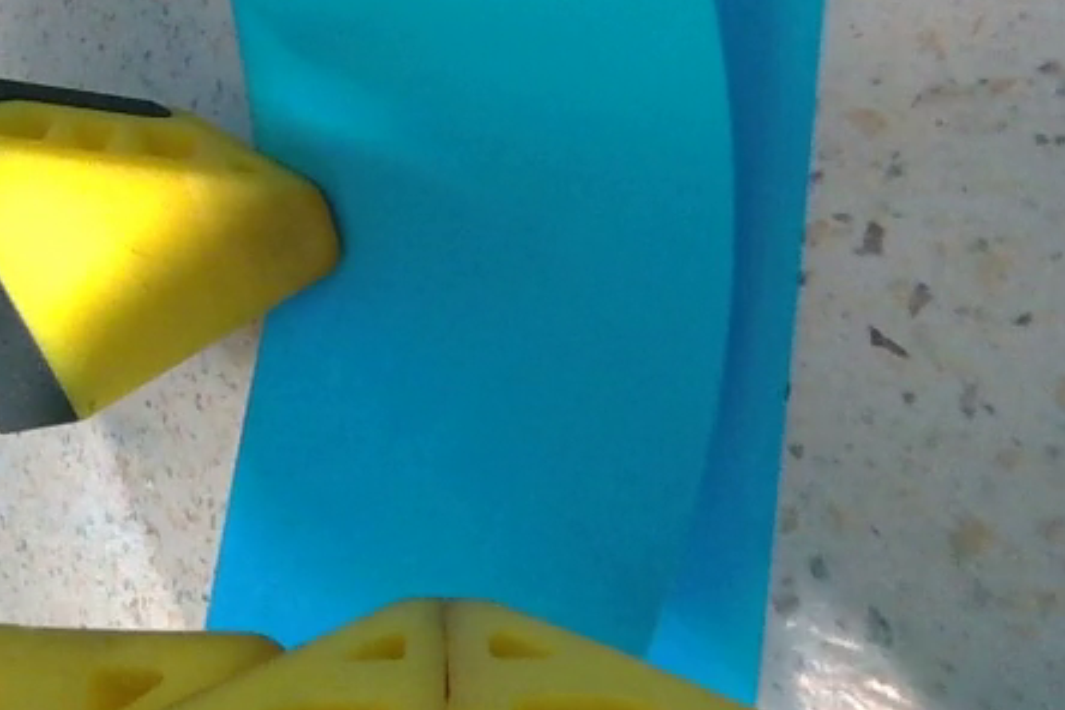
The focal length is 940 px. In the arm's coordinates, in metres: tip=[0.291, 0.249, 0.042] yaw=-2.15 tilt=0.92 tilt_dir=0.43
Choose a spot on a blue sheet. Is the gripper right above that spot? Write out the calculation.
Blue sheet: pixel (483, 37)
Going straight down, the gripper lands at: (632, 582)
Offset right in the picture ≈ -0.019 m
Offset up in the picture ≈ 0.068 m
Picture right, in the arm's axes = (cos(yaw), sin(yaw)) = (cos(-2.15), sin(-2.15)) = (-0.547, -0.837)
Picture up, in the arm's axes = (-sin(yaw), cos(yaw)) = (0.837, -0.547)
Move = offset right · picture right + offset up · picture up = -0.019 · (-0.547, -0.837) + 0.068 · (0.837, -0.547) = (0.067, -0.021) m
Target = tip + move = (0.291, 0.249) + (0.067, -0.021) = (0.358, 0.228) m
Length of the move = √(0.067² + (-0.021)²) = 0.070 m
Lined up (within 0.02 m)? 0.070 ≥ 0.02, so no
